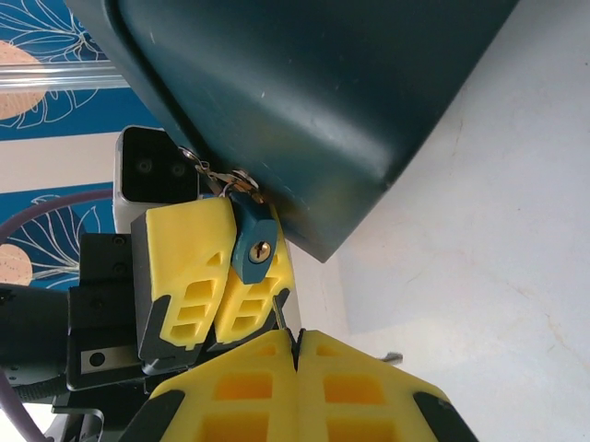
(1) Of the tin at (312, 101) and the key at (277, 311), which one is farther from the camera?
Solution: The key.
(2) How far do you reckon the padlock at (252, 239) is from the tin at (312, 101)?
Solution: Around 6.7 centimetres.
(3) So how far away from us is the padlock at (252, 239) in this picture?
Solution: Around 11.7 centimetres.
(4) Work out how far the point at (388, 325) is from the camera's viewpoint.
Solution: Around 33.9 centimetres.
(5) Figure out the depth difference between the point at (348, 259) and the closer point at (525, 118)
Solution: Around 25.5 centimetres.
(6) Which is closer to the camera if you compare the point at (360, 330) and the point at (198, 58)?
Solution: The point at (198, 58).
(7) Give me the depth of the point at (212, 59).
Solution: Around 6.3 centimetres.
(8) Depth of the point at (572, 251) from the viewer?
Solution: Around 15.3 centimetres.
